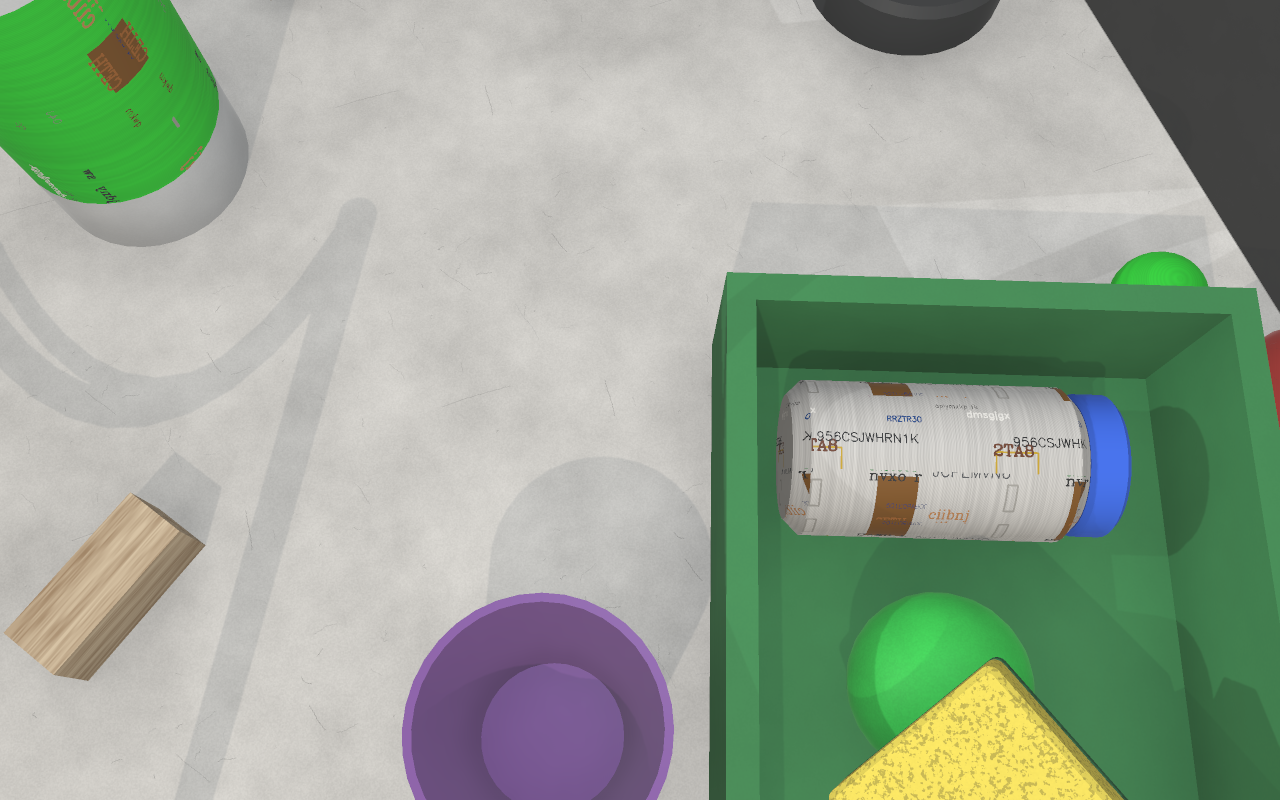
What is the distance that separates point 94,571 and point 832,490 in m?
0.283

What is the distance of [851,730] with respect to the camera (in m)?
0.433

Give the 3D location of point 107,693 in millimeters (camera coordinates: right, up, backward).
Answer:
(-210, -116, -437)

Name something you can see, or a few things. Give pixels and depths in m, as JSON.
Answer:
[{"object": "jar", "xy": [950, 461], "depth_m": 0.406}, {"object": "block", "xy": [104, 589], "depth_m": 0.421}]

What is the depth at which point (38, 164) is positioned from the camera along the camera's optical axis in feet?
1.423

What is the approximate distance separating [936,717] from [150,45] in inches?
14.42

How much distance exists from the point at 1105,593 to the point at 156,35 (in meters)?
0.431

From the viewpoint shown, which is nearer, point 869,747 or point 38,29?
point 38,29

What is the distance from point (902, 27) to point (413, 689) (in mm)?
365

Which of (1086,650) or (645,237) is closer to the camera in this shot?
(1086,650)

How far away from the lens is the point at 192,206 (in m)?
0.486

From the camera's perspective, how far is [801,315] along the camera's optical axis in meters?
0.426

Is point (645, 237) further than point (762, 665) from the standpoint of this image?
Yes

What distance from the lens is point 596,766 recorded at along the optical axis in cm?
42.6

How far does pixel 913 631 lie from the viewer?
0.388 m

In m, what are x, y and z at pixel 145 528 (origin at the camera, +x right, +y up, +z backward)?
(-0.192, -0.050, -0.429)

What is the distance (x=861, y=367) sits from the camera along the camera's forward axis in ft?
1.567

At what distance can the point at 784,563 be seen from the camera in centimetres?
45.4
